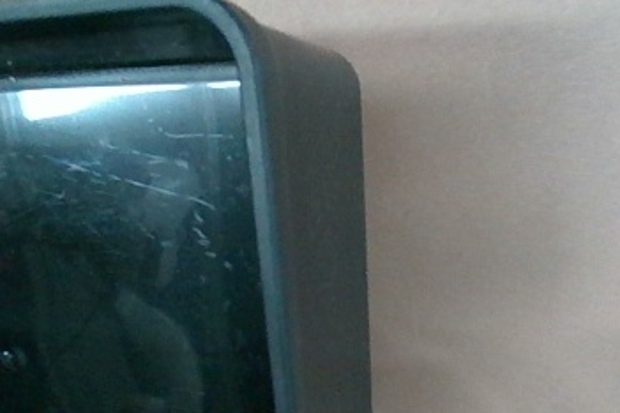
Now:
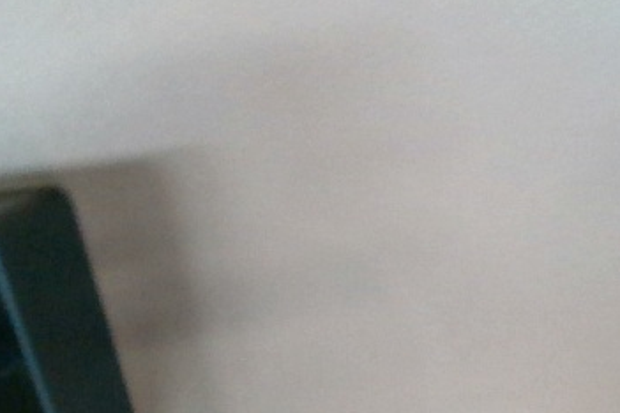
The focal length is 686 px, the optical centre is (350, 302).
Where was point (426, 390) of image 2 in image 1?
out of view
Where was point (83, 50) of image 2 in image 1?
out of view
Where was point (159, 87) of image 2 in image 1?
out of view
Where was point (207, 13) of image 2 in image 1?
out of view
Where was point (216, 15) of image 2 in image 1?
out of view
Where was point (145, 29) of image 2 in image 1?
out of view
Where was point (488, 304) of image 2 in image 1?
out of view
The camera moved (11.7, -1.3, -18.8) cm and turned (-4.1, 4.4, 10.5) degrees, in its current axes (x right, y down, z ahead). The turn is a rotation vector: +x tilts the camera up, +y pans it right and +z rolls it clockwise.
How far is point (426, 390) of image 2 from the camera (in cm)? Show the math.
Same point in image 1: out of view, so can't triangulate
Depth by eye ≈ 45.3 cm
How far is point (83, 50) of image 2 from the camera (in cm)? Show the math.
Same point in image 1: out of view, so can't triangulate
Depth by eye ≈ 38.1 cm
